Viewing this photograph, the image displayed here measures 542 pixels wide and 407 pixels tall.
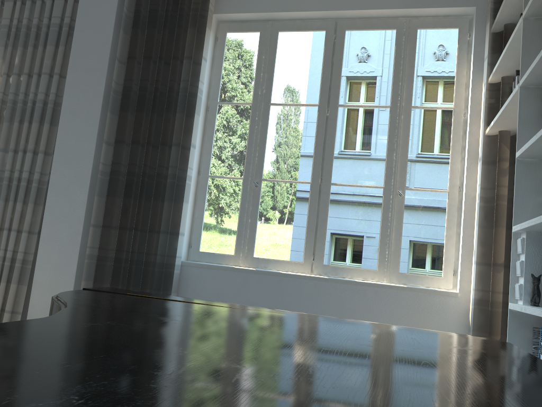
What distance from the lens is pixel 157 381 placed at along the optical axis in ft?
1.73

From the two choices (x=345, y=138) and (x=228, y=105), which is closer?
(x=345, y=138)

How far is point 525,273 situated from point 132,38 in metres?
3.28

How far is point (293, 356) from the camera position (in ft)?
2.46

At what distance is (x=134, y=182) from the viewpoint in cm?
363

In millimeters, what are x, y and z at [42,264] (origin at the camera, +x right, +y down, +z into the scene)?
(-1812, 433, 3715)

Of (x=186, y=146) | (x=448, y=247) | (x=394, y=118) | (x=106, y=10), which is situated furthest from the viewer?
(x=106, y=10)

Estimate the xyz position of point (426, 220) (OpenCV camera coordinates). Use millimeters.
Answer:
(1094, 79, 3293)

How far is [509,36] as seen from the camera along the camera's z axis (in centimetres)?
310

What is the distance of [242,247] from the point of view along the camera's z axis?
3566 millimetres

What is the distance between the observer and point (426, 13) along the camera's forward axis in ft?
11.4

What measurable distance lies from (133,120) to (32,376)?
3540 mm

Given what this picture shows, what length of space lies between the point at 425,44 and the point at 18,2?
3.53 m

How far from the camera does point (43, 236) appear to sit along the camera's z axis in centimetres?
375

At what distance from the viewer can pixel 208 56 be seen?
12.4ft

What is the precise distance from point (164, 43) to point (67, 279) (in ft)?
6.56

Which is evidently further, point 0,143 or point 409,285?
point 0,143

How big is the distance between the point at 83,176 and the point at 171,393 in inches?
140

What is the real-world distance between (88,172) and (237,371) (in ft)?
11.3

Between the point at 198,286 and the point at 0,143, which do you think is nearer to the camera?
the point at 198,286

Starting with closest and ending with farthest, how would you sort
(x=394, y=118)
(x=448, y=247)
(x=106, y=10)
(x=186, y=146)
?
(x=448, y=247), (x=394, y=118), (x=186, y=146), (x=106, y=10)

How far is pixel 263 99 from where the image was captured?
3702mm

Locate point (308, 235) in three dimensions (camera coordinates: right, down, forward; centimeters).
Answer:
(28, 19, 347)
